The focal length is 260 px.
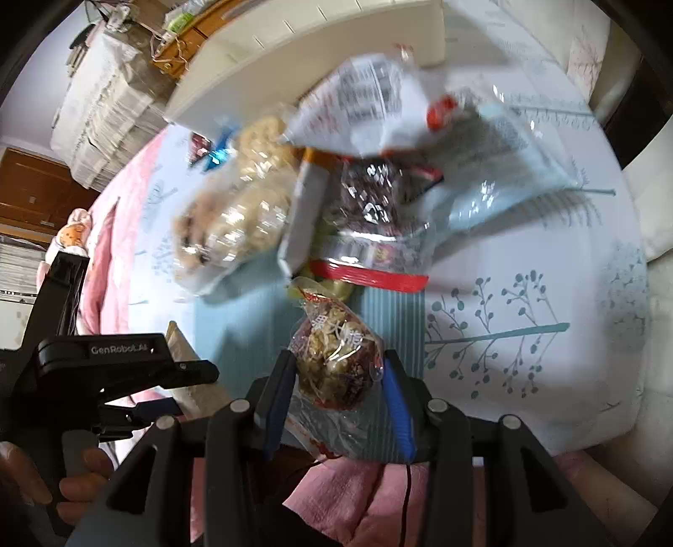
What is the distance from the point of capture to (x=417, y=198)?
0.451 feet

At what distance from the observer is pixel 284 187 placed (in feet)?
0.556

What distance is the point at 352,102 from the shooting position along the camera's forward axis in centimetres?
10.9

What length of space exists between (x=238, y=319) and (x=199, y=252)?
2.82 inches

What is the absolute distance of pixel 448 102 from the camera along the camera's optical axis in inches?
3.53

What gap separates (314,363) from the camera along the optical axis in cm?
11.4

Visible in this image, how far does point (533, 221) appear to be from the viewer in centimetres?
13.7

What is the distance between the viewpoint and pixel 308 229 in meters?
0.165

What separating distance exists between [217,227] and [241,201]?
27mm

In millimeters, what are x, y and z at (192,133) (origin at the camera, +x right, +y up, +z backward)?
(-242, 260, -319)

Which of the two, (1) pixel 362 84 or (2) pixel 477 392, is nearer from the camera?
(1) pixel 362 84

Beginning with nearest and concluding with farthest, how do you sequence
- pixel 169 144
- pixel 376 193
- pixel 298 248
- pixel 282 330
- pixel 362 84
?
pixel 362 84 → pixel 376 193 → pixel 298 248 → pixel 282 330 → pixel 169 144

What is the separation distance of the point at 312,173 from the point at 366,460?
213 mm

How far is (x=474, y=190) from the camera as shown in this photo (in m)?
0.128

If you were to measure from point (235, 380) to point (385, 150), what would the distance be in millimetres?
223

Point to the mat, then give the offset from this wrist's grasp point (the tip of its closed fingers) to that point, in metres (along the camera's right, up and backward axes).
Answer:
[395, 316], offset (0.038, 0.019, -0.041)

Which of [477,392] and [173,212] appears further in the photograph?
[173,212]

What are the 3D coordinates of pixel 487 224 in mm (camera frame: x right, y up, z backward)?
(102, 45, -151)
